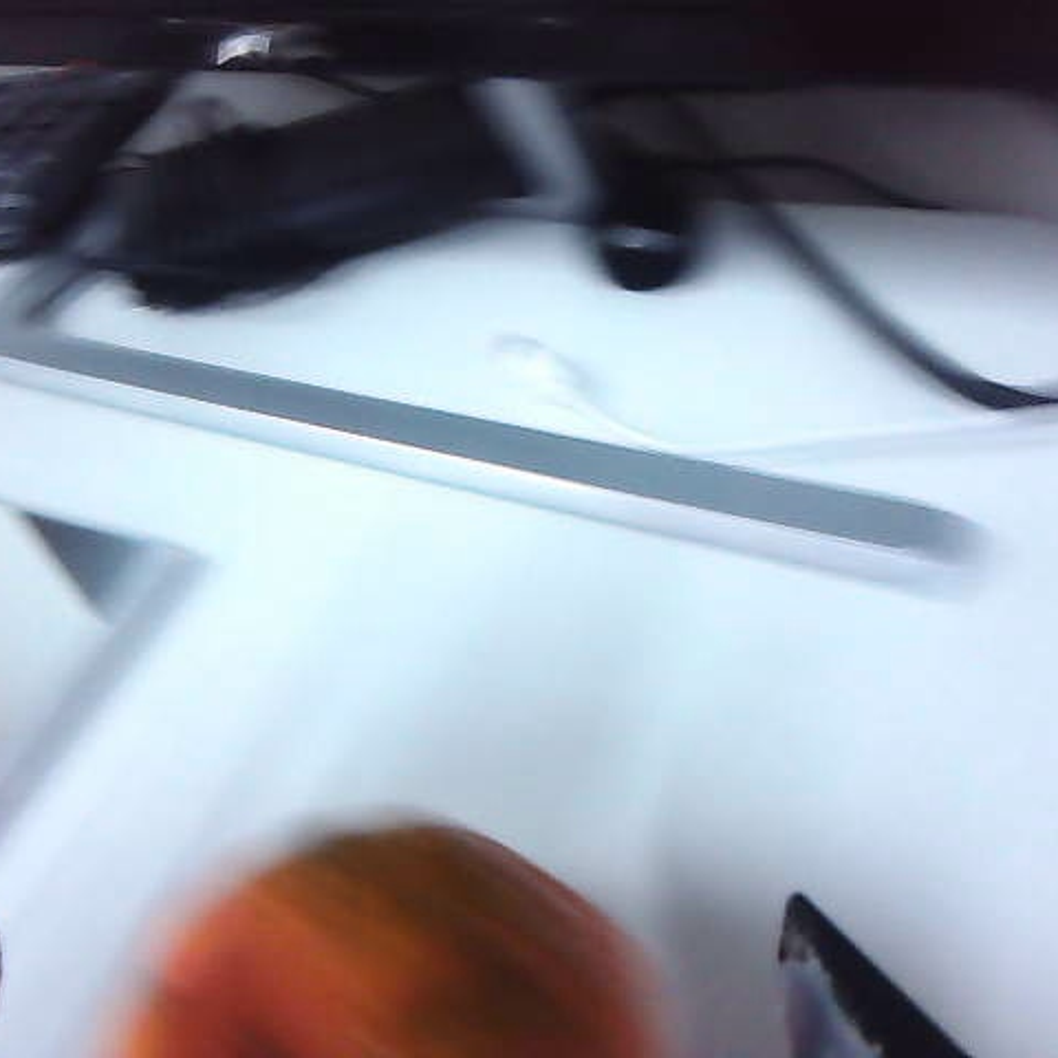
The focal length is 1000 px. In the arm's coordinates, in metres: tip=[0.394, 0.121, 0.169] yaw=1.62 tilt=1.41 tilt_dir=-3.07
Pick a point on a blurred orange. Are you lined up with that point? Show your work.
Blurred orange: at (404, 937)
Going straight down, the gripper lands at: (417, 992)
Offset right in the image ≈ -0.002 m
Offset up in the image ≈ 0.006 m
Image right, in the arm's axes = (cos(yaw), sin(yaw)) = (cos(1.62), sin(1.62)) = (-0.049, 0.999)
Image up, in the arm's axes = (-sin(yaw), cos(yaw)) = (-0.999, -0.049)
Move = offset right * image right + offset up * image up = -0.002 * (-0.049, 0.999) + 0.006 * (-0.999, -0.049) = (-0.006, -0.002) m
Goal = tip + move = (0.394, 0.121) + (-0.006, -0.002) = (0.388, 0.119) m
Length of the move = sqrt((-0.006)^2 + (-0.002)^2) = 0.006 m
Lined up (within 0.02 m)? 0.006 < 0.02, so yes
